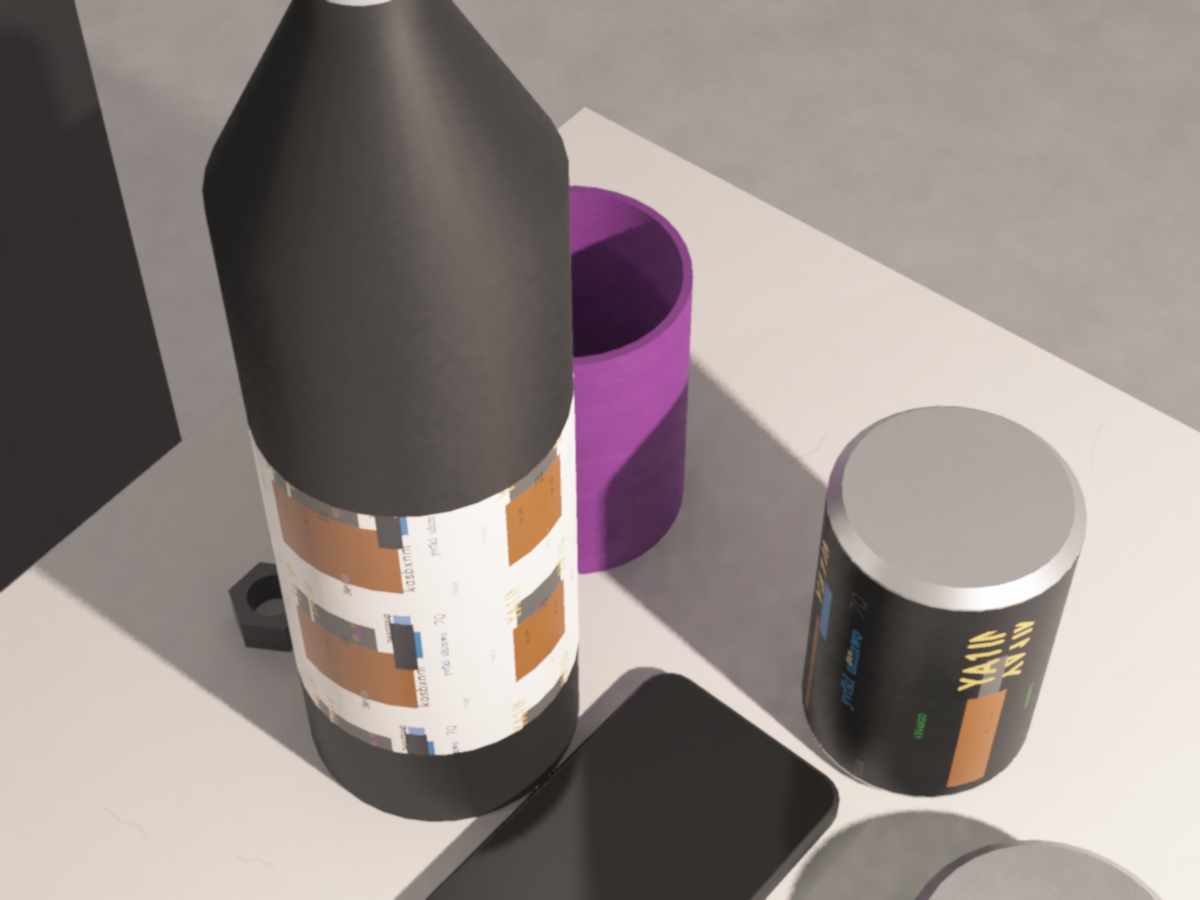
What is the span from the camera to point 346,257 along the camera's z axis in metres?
0.471

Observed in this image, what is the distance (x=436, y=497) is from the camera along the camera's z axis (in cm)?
53.0

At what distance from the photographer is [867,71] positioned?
2.098 metres

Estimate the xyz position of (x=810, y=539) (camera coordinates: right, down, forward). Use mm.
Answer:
(73, 31, 724)

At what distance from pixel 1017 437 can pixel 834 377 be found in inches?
6.60

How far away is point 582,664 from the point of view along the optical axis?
691mm

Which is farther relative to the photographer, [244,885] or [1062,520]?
[244,885]

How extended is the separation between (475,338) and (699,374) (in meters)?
0.289

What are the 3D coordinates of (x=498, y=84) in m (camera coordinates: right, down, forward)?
(-0.023, -0.084, 0.479)

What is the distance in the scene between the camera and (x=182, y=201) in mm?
1981

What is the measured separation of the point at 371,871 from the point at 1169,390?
1.324 meters

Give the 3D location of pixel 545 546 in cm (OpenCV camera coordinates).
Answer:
(-1.5, 2.6, 57.5)

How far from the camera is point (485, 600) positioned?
570mm

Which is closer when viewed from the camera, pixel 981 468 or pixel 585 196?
pixel 981 468

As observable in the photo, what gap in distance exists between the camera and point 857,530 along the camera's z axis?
0.588 metres

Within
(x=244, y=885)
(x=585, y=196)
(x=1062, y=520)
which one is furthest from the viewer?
(x=585, y=196)

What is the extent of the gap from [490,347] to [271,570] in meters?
0.228

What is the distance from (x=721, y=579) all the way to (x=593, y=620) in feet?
0.153

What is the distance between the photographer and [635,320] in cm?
71.6

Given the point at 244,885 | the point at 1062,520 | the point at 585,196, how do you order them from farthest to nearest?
the point at 585,196 > the point at 244,885 > the point at 1062,520

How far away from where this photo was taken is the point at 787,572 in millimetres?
715

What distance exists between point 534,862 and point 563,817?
18mm
